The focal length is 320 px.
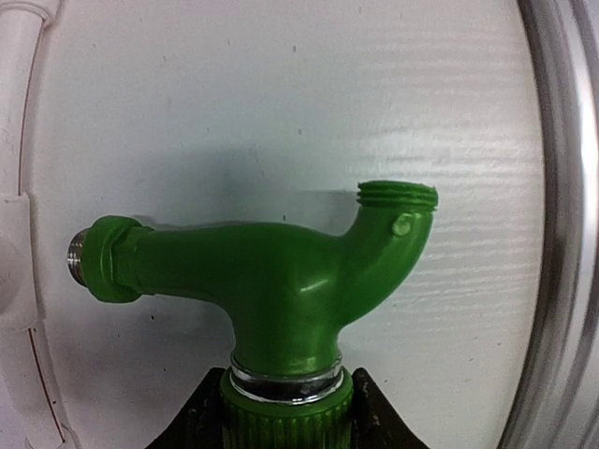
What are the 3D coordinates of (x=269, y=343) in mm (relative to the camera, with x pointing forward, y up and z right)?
(67, -28, -5)

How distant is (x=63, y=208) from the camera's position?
0.120 metres

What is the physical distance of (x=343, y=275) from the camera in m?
0.068

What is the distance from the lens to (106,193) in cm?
11.5

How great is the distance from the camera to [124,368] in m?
0.126

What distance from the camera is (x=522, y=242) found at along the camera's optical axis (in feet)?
0.321

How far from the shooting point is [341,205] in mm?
105

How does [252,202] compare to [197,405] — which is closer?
[197,405]

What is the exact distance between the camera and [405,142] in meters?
0.100

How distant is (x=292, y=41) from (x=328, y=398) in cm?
11.0

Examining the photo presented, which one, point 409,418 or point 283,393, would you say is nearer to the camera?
point 283,393

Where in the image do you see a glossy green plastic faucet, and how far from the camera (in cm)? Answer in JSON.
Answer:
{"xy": [281, 281], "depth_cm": 6.7}

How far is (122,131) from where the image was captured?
11.1 centimetres

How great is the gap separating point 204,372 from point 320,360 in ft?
0.245

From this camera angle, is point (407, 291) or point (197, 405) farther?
point (407, 291)

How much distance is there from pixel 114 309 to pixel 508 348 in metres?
0.169

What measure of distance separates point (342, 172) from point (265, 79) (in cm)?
4.1

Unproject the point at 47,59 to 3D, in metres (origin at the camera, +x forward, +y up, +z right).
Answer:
(0.113, 0.080, -0.122)
